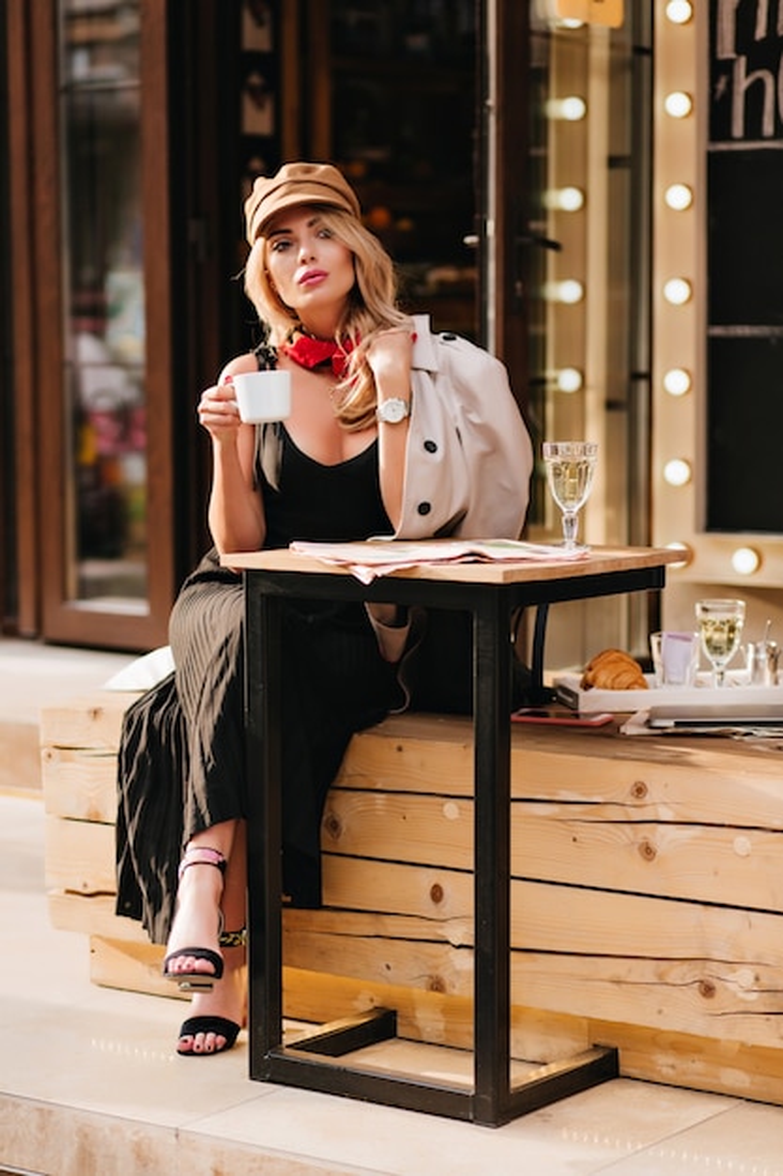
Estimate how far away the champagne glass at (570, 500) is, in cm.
457.9
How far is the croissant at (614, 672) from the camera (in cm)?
489.6
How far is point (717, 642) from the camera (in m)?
4.680
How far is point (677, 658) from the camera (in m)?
4.840
